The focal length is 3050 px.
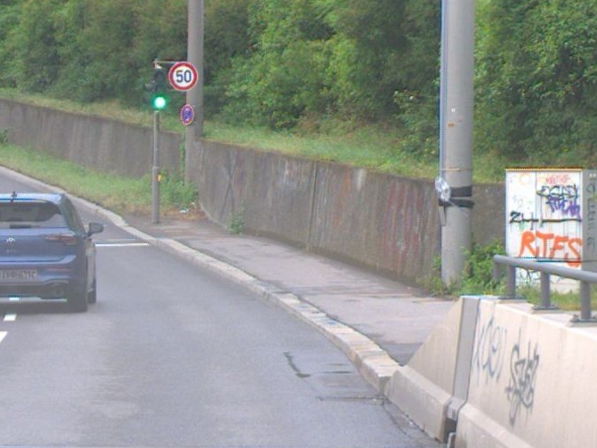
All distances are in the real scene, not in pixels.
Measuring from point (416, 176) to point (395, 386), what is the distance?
20.7 metres

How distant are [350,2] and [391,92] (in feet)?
8.05

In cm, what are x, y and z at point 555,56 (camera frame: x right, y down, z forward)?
(342, -221, 4061)

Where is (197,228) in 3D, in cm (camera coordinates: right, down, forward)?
(-196, 8, 5912)

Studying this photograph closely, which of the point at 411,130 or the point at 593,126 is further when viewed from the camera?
the point at 411,130

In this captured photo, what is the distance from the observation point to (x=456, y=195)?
39.9 metres

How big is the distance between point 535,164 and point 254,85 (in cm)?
2753

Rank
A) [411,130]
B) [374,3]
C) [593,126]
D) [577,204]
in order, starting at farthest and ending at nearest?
[411,130] > [374,3] > [593,126] > [577,204]

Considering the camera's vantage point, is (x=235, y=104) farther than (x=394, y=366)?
Yes

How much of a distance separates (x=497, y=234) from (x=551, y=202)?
112 cm

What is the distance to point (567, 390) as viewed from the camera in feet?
48.0

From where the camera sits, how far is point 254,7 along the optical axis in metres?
66.5

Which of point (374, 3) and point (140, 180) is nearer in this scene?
point (374, 3)

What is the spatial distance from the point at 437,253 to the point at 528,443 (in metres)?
25.5

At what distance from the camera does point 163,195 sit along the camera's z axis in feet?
213

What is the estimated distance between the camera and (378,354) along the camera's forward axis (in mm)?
26791

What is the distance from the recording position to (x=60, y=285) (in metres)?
35.7

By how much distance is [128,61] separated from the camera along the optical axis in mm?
76620

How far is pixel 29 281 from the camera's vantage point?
35.4 meters

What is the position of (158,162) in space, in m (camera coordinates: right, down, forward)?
(-3.32, -1.45, 72.32)

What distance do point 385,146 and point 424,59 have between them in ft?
7.83

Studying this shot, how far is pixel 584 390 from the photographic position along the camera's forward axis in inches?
547

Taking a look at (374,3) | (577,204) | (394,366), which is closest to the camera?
(394,366)
